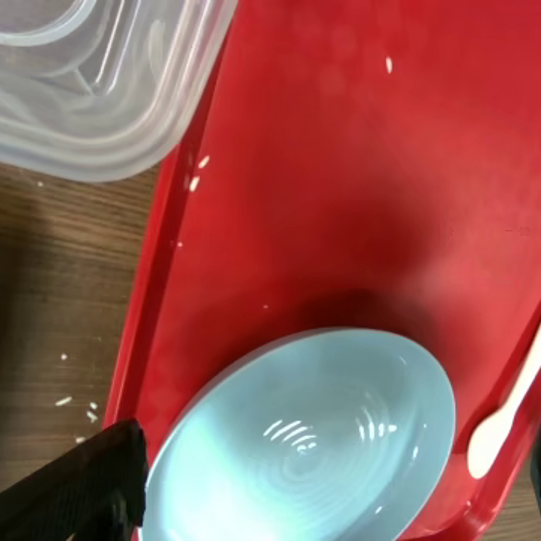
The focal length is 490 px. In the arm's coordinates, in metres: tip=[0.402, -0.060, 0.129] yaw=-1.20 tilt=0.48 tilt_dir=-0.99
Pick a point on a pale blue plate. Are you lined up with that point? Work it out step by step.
Pale blue plate: pixel (304, 453)
Spot straight below the gripper: (197, 246)
Gap right in the picture ~ 0.047 m
Gap up in the picture ~ -0.131 m
Picture right, in the arm's axes = (cos(yaw), sin(yaw)) = (cos(-1.20), sin(-1.20)) = (0.362, -0.932)
Picture up, in the arm's axes = (-sin(yaw), cos(yaw)) = (0.932, 0.362)
Move = gap right * picture right + gap up * picture up = 0.047 * (0.362, -0.932) + (-0.131) * (0.932, 0.362) = (-0.105, -0.091) m
Goal = tip + move = (0.402, -0.060) + (-0.105, -0.091) = (0.297, -0.151) m
Distance to move = sqrt((-0.105)**2 + (-0.091)**2) = 0.139 m
Lined up (within 0.02 m)? 0.139 >= 0.02, so no
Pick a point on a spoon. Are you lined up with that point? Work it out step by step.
Spoon: pixel (490, 433)
Spot straight below the gripper: (197, 246)
Gap right in the picture ~ 0.187 m
Gap up in the picture ~ -0.164 m
Picture right, in the arm's axes = (cos(yaw), sin(yaw)) = (cos(-1.20), sin(-1.20)) = (0.362, -0.932)
Picture up, in the arm's axes = (-sin(yaw), cos(yaw)) = (0.932, 0.362)
Move = gap right * picture right + gap up * picture up = 0.187 * (0.362, -0.932) + (-0.164) * (0.932, 0.362) = (-0.085, -0.234) m
Goal = tip + move = (0.402, -0.060) + (-0.085, -0.234) = (0.317, -0.294) m
Distance to move = sqrt((-0.085)**2 + (-0.234)**2) = 0.249 m
Lined up (within 0.02 m)? 0.249 >= 0.02, so no
